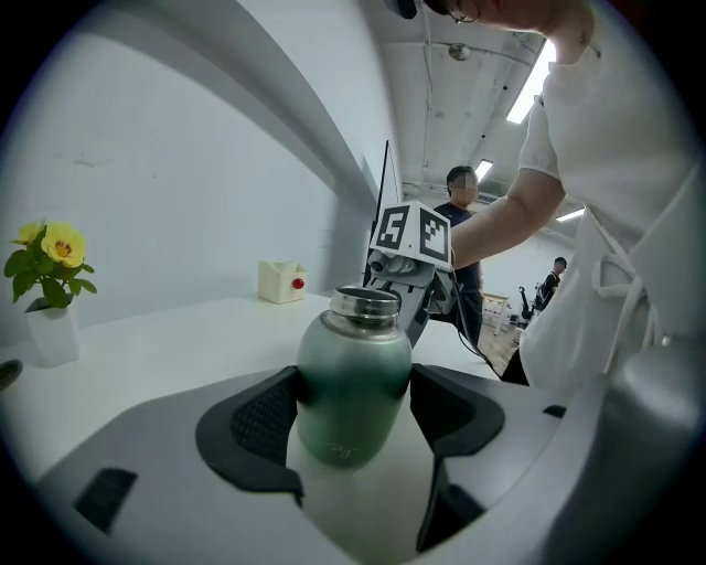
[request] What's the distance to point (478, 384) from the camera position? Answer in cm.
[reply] Around 6.6 cm.
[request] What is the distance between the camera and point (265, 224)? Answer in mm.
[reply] Around 590 mm.
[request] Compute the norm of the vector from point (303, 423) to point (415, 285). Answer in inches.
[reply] Around 6.6 in.
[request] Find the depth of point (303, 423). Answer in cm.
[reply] Around 9.8 cm.
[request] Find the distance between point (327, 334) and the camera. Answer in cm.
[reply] Around 9.5 cm.
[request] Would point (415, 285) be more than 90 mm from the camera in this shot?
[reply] Yes.
